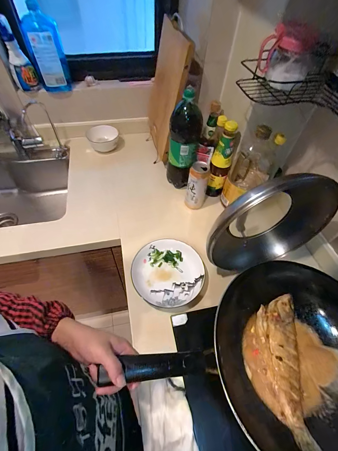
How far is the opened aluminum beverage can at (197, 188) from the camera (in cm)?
74.6
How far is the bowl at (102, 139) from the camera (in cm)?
92.0
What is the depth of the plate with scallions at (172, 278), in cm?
64.0
